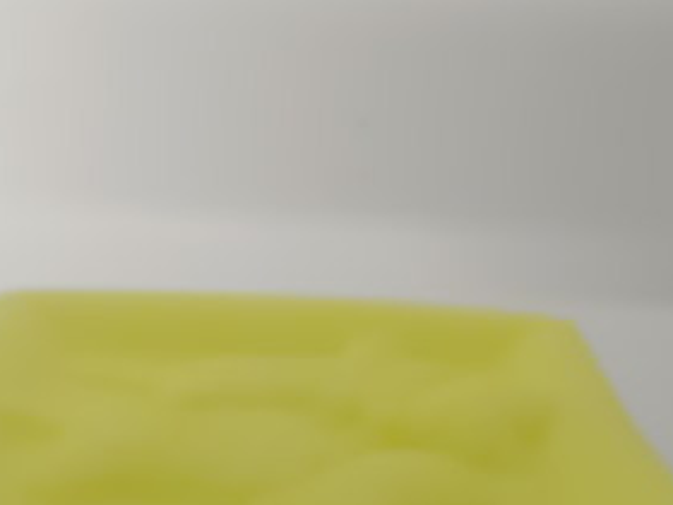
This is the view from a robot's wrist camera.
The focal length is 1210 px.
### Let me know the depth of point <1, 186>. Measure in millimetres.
248 millimetres

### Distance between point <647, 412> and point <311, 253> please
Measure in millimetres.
80 millimetres

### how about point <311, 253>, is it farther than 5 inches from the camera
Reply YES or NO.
YES

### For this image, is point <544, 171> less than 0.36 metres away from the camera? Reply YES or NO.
YES

